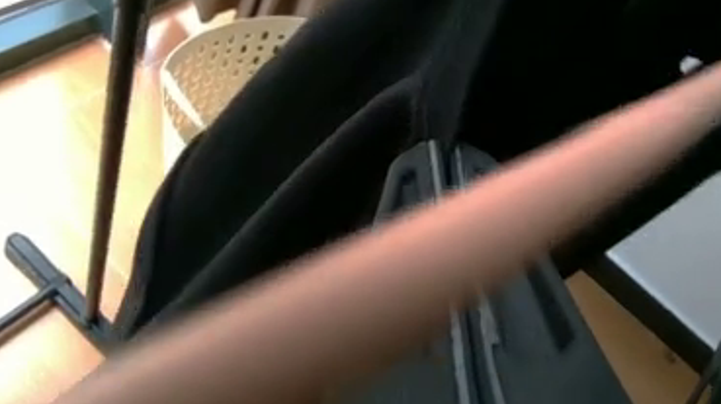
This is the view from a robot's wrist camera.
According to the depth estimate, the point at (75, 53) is 1.39 m from the camera.
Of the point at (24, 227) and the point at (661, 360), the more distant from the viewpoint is the point at (661, 360).
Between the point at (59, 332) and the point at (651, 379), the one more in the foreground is the point at (59, 332).
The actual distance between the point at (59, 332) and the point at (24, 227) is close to 0.21 m.
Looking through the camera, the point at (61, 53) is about 1.38 m away.
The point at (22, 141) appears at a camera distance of 1.24 m.
